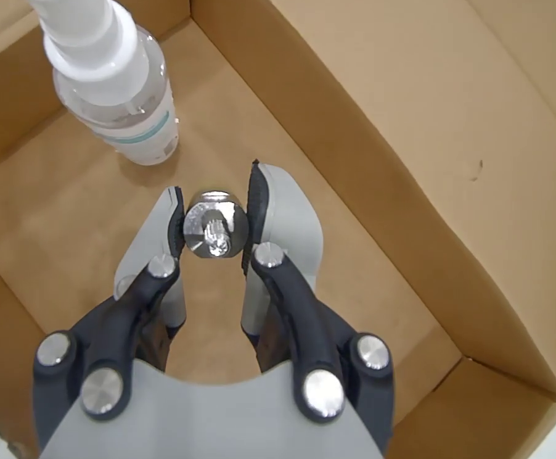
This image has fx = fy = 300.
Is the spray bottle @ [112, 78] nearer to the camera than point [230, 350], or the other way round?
spray bottle @ [112, 78]

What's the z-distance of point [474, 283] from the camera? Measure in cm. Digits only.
17.3

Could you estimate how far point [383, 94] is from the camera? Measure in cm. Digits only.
15.0

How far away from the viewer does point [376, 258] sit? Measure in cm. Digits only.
22.1

